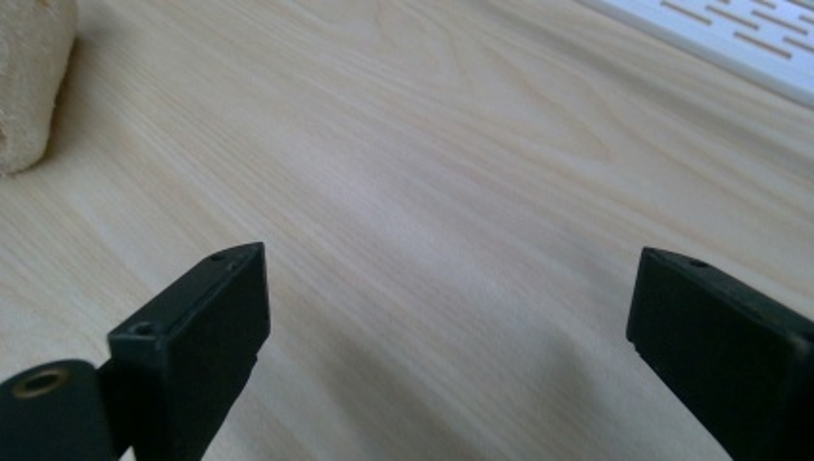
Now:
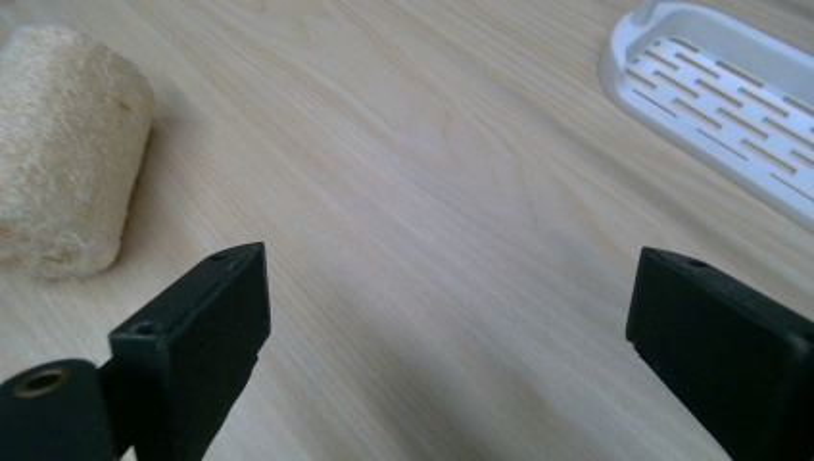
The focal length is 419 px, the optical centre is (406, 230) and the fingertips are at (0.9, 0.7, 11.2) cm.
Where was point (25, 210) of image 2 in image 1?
out of view
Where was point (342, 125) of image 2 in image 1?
[276, 22]
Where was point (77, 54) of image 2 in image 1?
out of view
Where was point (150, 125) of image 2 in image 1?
[75, 33]
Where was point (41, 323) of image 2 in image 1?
out of view
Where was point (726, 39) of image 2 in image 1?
out of view
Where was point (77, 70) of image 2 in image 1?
out of view
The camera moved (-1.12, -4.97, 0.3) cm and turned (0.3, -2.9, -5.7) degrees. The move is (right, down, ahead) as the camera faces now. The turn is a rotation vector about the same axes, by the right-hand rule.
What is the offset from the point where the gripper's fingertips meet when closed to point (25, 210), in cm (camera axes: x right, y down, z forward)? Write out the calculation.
In image 1: out of view, so can't triangulate
Depth by eye ≈ 11.9 cm
Right of the camera = (x - centre x) · depth / focal length = (25 - 406) · 11.9 / 419 = -10.8 cm
Down from the camera = (y - centre y) · depth / focal length = (210 - 230) · 11.9 / 419 = -0.6 cm
From the fingertips = (right, down, depth) - fingertips = (-10.8, -0.6, 11.9) - (0.9, 0.7, 11.2) = (-11.7, -1.3, 0.7) cm
If I closed now, would that point be between the fingertips? no
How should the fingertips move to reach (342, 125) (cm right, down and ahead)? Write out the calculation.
In image 1: (276, 22)
Lens distortion: small
With the camera's turn undone = (276, 22) rotated by (-0.3, 2.9, 5.7) degrees = (320, 17)
Parallax in y = 17 - 125 = -108 px
Pixels from centre = 17 - 230 = -213 px
Depth = (focal length · move down - pixels from centre · move ahead) / parallax = (419 · (-4.97) - (-213) · 0.3) / (-108) = (-2082.43 - (-63.9)) / (-108) = -2018.53 / (-108) = 18.7 cm
Right of the camera = (x - centre x) · depth / focal length = (342 - 406) · 18.7 / 419 = -2.9 cm
Down from the camera = (y - centre y) · depth / focal length = (125 - 230) · 18.7 / 419 = -4.7 cm
From the fingertips = (right, down, depth) - fingertips = (-2.9, -4.7, 18.7) - (0.9, 0.7, 11.2) = (-3.8, -5.4, 7.5) cm
If I closed now, would that point be between the fingertips? no
